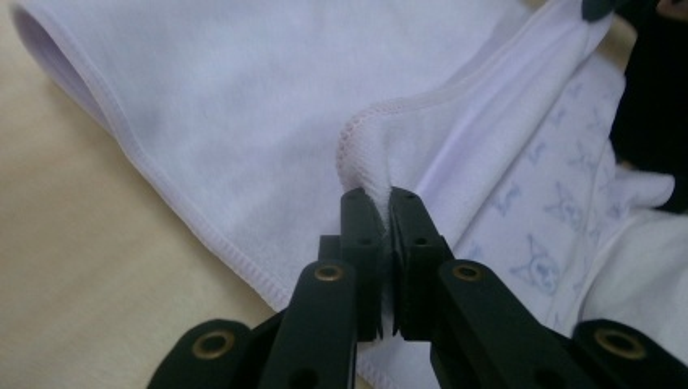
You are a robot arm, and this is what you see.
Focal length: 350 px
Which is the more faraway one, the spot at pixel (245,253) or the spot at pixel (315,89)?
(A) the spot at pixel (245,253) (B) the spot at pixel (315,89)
(B)
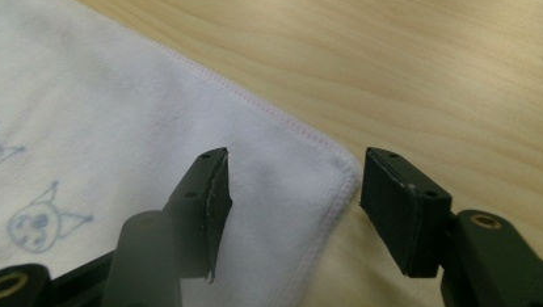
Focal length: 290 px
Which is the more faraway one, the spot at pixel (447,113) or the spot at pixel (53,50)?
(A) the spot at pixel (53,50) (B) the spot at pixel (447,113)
(A)
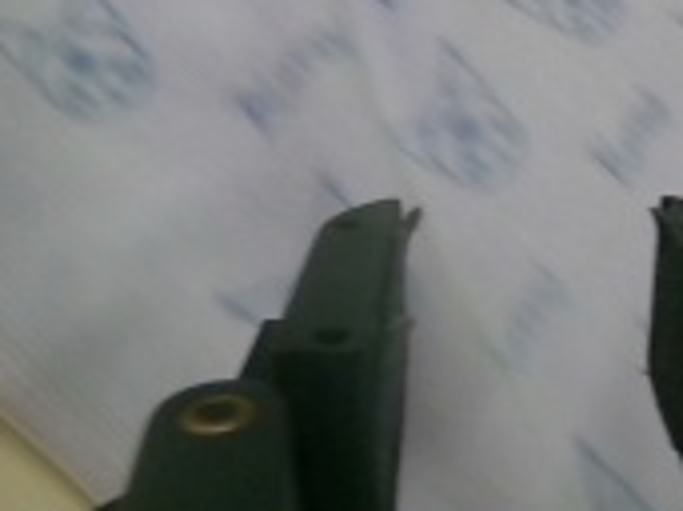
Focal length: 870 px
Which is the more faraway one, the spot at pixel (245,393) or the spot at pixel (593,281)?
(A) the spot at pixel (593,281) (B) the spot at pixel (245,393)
(A)
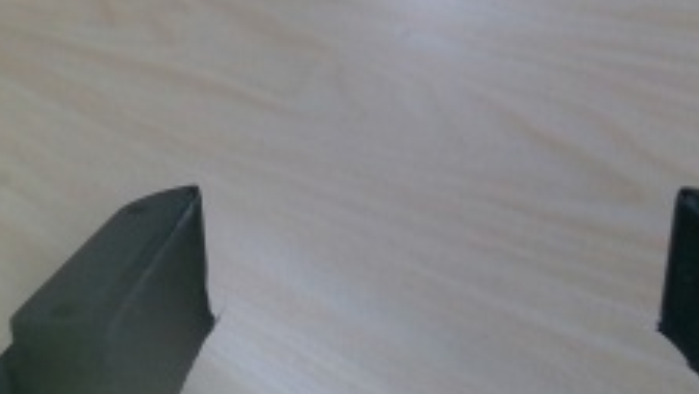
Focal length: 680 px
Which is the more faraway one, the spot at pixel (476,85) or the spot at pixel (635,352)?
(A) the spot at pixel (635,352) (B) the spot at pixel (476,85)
(B)
